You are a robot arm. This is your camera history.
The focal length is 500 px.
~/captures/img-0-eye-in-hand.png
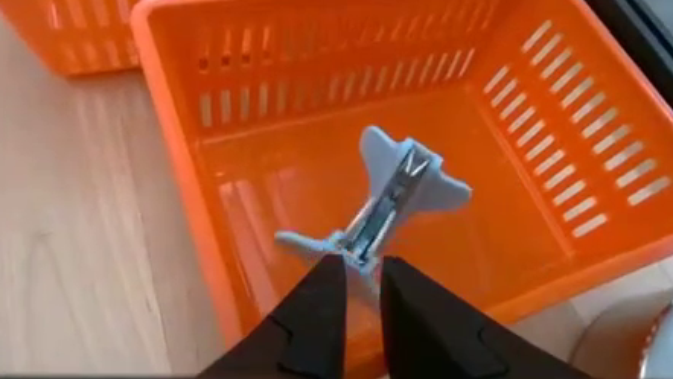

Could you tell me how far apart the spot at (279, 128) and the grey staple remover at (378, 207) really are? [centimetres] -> The distance is about 6.9 cm.
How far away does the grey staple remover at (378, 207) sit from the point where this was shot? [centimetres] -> Maybe 13.5 cm.
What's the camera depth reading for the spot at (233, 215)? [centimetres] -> Roughly 16.8 cm.
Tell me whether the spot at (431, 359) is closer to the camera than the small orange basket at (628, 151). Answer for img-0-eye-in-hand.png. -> yes
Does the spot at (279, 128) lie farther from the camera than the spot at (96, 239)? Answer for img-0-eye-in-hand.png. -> yes
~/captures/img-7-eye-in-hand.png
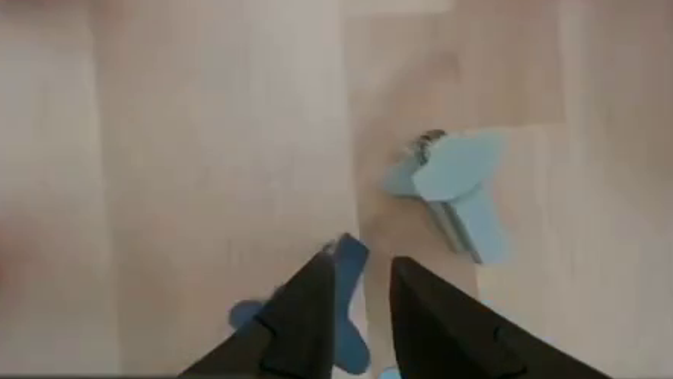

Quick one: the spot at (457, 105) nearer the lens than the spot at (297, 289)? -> no
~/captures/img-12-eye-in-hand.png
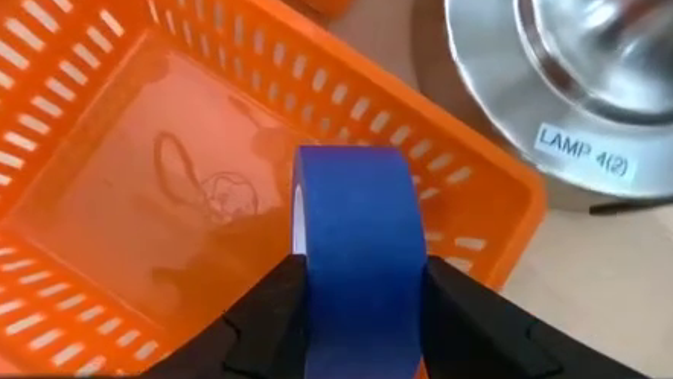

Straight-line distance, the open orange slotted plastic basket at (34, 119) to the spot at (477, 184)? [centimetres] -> Just about 13.9 cm.
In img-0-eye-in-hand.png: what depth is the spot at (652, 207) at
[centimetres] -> It's roughly 16.5 cm from the lens.
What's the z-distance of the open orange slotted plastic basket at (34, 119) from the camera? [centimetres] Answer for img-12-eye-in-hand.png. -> Close to 15.4 cm.
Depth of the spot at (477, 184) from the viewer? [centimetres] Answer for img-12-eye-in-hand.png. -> Close to 14.2 cm.
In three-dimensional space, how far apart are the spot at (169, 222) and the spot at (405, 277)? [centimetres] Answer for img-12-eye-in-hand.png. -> They're about 10.8 cm apart.
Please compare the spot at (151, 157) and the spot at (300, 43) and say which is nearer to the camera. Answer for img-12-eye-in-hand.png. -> That's the spot at (300, 43).
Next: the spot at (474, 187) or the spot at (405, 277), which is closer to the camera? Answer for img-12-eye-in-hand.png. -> The spot at (405, 277) is closer to the camera.
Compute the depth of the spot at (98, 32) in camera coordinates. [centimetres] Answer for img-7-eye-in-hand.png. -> Looks like 17.6 cm.
